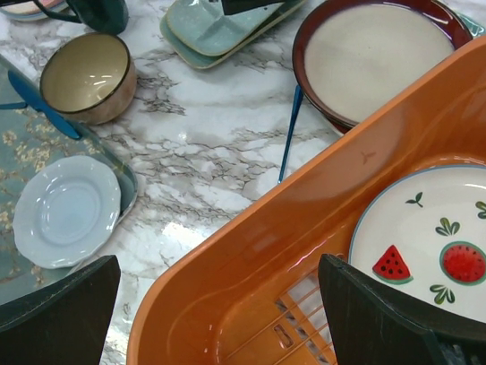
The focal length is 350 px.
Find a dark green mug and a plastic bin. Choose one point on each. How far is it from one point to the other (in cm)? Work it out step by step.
Dark green mug: pixel (102, 15), depth ≈ 52.0 cm
Plastic bin: pixel (230, 350), depth ≈ 34.6 cm
Gap across the image ≈ 47.3 cm
Depth gap = 52.0 - 34.6 = 17.4 cm
Distance = √(gap across the image² + depth gap²) = √(47.3² + 17.4²) = 50.4 cm
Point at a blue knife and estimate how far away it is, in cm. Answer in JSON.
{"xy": [27, 91], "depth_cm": 54.9}
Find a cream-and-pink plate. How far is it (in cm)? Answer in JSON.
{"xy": [435, 238], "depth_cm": 33.1}
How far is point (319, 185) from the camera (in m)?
0.263
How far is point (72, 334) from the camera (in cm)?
10.6
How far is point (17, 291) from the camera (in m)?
0.437
